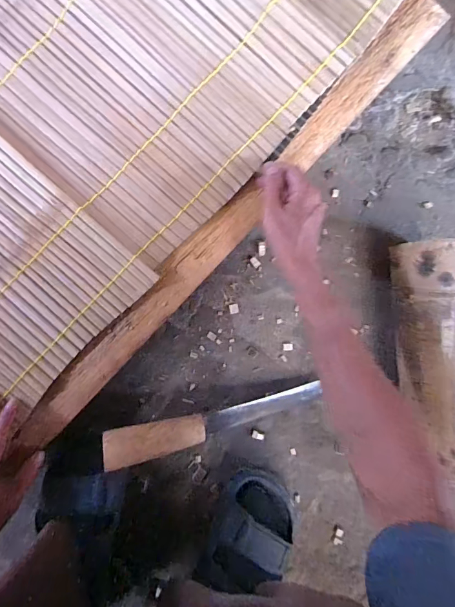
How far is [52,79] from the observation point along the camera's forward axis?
413 mm

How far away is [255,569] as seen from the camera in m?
0.515

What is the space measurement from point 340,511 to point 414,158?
0.509 metres

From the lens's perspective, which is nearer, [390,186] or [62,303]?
[62,303]

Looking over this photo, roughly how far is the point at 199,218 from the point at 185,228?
23 mm

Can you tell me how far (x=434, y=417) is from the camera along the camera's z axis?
1.658 ft

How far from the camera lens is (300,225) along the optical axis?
0.403m

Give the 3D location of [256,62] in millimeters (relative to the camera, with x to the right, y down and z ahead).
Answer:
(35, -303, 432)

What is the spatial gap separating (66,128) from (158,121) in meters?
0.117

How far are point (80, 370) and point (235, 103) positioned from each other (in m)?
0.386

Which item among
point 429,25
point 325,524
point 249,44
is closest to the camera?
point 249,44

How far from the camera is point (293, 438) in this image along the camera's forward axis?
570mm

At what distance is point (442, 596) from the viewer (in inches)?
10.80

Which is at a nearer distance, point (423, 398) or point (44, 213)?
point (44, 213)

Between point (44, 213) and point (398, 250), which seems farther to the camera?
point (398, 250)

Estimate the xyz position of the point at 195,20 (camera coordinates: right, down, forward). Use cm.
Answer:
(-4.1, -35.5, 41.6)

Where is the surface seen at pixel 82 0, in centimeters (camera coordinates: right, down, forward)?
(-18.0, -37.5, 39.3)

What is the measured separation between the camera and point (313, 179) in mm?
531

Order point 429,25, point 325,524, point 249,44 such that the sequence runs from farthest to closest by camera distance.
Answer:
1. point 325,524
2. point 429,25
3. point 249,44

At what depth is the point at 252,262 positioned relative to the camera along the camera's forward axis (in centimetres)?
52.9

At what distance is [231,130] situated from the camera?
443 mm

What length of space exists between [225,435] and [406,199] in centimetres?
42.0

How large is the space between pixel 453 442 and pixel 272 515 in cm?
24.1
